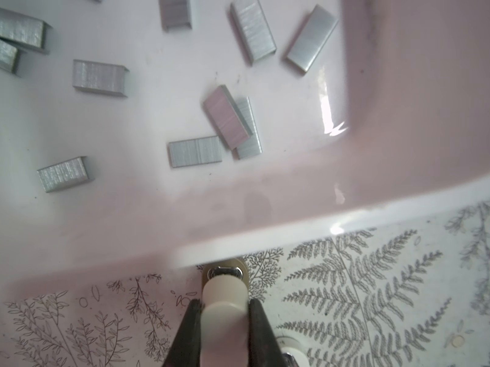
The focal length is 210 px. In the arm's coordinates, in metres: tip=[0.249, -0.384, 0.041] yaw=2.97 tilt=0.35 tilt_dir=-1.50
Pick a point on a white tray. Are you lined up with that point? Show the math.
White tray: at (31, 123)
Going straight down, the gripper lands at: (224, 311)
Error right in the image ≈ -0.112 m
Error up in the image ≈ 0.084 m
Image right, in the arm's axes = (cos(yaw), sin(yaw)) = (cos(2.97), sin(2.97)) = (-0.985, 0.171)
Image up, in the arm's axes = (-sin(yaw), cos(yaw)) = (-0.171, -0.985)
Move = error right * image right + error up * image up = -0.112 * (-0.985, 0.171) + 0.084 * (-0.171, -0.985) = (0.096, -0.102) m
New position = tip + move = (0.249, -0.384) + (0.096, -0.102) = (0.345, -0.486) m
Distance to move = sqrt(0.096^2 + (-0.102)^2) = 0.140 m
Lined up (within 0.02 m)? 0.140 >= 0.02, so no
